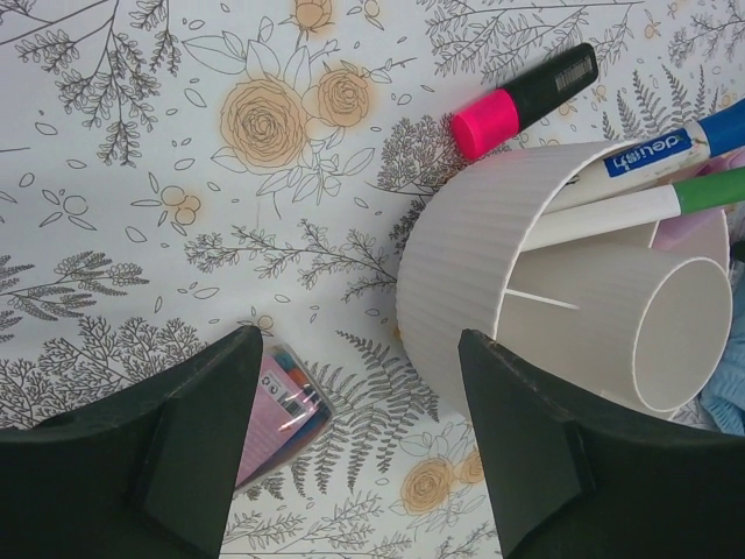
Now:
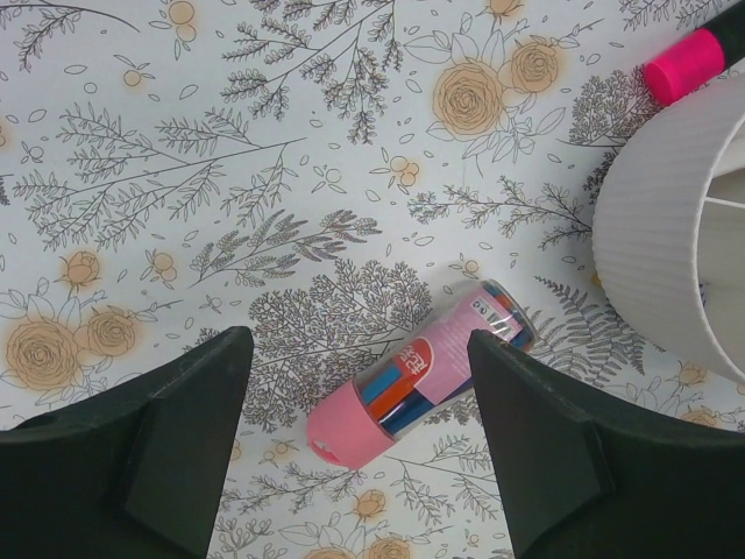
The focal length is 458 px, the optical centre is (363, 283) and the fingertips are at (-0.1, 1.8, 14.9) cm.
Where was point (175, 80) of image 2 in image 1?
out of view
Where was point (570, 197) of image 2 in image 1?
[377, 246]
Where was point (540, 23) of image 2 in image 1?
[352, 49]
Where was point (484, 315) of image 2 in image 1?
[275, 394]
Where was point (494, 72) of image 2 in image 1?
[297, 97]
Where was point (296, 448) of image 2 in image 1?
out of view
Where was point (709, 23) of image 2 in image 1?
[508, 85]
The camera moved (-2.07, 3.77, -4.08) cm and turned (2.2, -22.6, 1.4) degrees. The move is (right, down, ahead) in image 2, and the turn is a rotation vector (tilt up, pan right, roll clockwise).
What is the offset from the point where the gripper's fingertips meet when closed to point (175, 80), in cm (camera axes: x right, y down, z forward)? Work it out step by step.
Match in image 1: out of view, so can't triangulate
Depth ≈ 23.9 cm
Right of the camera = (x − centre x) × depth ÷ focal length = (175 − 363) × 23.9 ÷ 458 = -9.8 cm
Down from the camera = (y − centre y) × depth ÷ focal length = (80 − 283) × 23.9 ÷ 458 = -10.6 cm
Offset = (right, down, depth) − fingertips = (-9.8, -10.6, 23.9) − (-0.1, 1.8, 14.9) = (-9.7, -12.4, 9.0) cm
Would the fingertips close on that exact spot? no
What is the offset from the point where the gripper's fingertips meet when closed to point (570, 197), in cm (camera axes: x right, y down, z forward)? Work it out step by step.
Match in image 1: (377, 246)
Lens distortion: small
With the camera's turn undone = (377, 246) rotated by (-2.2, 22.6, -1.4) degrees = (569, 258)
Shift in y = 258 − 197 = 61 px
Pixels from centre = 258 − 283 = -25 px
Depth = (focal length × move down − pixels from centre × move ahead) ÷ shift = (458 × 3.77 − (-25) × (-4.08)) ÷ 61 = (1726.66 − 102) ÷ 61 = 1624.66 ÷ 61 = 26.6 cm
Right of the camera ≈ 12.2 cm
Down from the camera ≈ -5.1 cm
Offset = (right, down, depth) − fingertips = (12.2, -5.1, 26.6) − (-0.1, 1.8, 14.9) = (12.3, -6.9, 11.7) cm
Would the fingertips close on that exact spot? no
